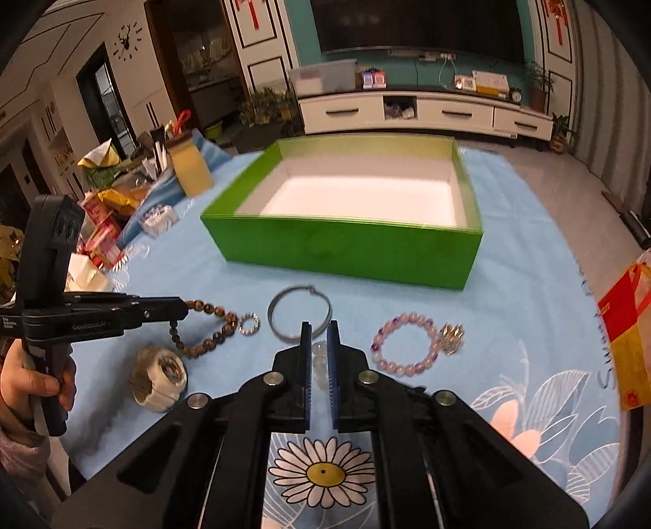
please estimate depth for the point at (482, 174)
Round it. 35 cm
How far from the point at (399, 336) is the point at (195, 295)? Round it. 23 cm
i need the depth for the point at (534, 275)
Round it. 20 cm
